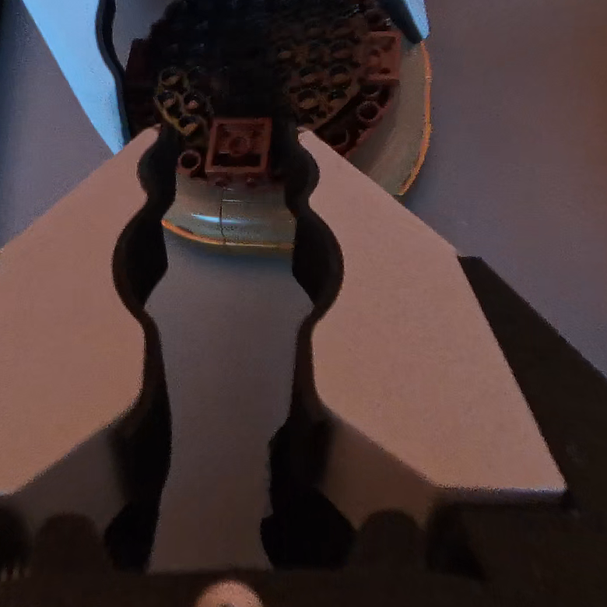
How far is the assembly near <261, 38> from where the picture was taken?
6.6 inches

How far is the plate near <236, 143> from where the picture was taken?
6.2 inches

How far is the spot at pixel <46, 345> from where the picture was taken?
3.1 inches

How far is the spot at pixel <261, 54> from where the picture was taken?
6.5 inches

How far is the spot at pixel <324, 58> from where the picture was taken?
6.5 inches

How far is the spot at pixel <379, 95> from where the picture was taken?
6.5 inches

